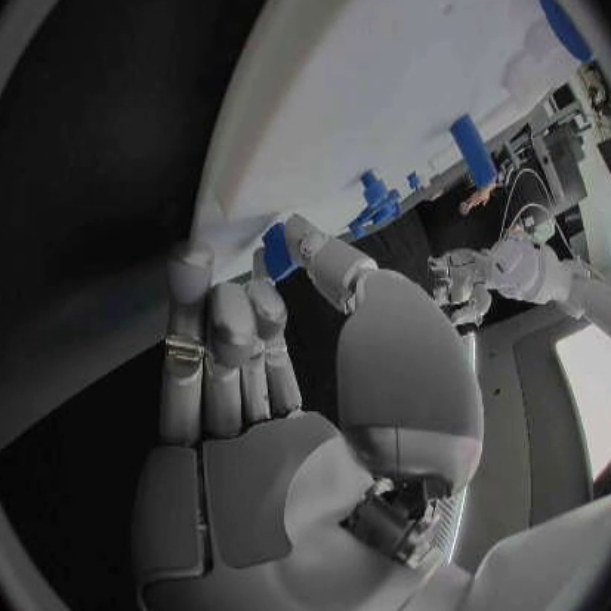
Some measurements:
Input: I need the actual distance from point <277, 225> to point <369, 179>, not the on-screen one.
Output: 6 cm
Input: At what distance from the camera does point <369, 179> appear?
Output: 10 cm
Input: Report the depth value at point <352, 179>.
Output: 10 cm
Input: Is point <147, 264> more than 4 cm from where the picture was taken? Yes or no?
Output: yes
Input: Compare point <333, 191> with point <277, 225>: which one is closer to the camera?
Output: point <333, 191>
